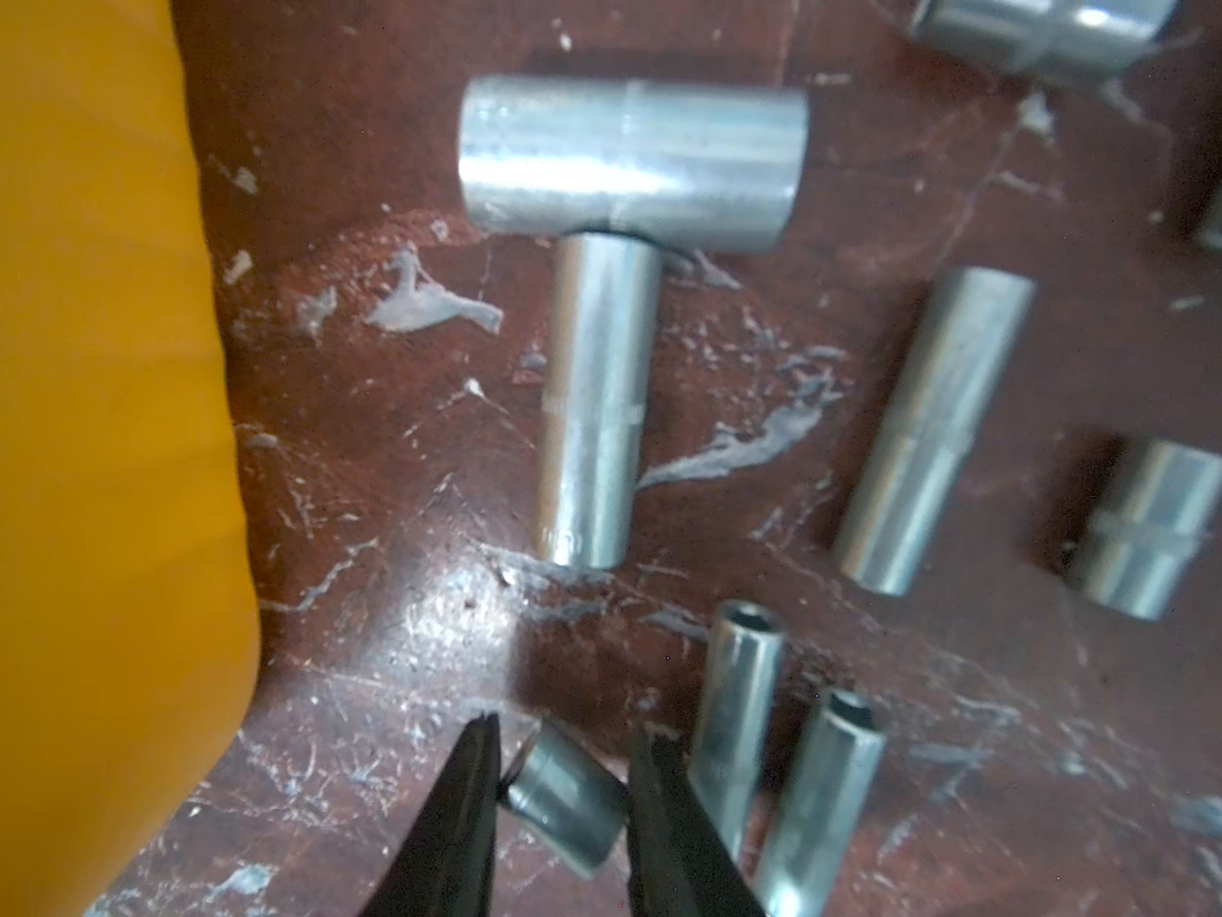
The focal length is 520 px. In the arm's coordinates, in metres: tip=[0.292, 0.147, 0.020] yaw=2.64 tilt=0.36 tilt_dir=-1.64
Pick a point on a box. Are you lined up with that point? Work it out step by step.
Box: at (35, 396)
Where the gripper would land: (570, 705)
Offset right in the image ≈ -0.064 m
Offset up in the image ≈ 0.060 m
Image right, in the arm's axes = (cos(yaw), sin(yaw)) = (cos(2.64), sin(2.64)) = (-0.877, 0.481)
Image up, in the arm's axes = (-sin(yaw), cos(yaw)) = (-0.481, -0.877)
Move = offset right * image right + offset up * image up = -0.064 * (-0.877, 0.481) + 0.060 * (-0.481, -0.877) = (0.027, -0.083) m
New position = tip + move = (0.292, 0.147) + (0.027, -0.083) = (0.319, 0.064) m
Distance to move = sqrt(0.027^2 + (-0.083)^2) = 0.087 m
Lined up (within 0.02 m)? 0.087 >= 0.02, so no
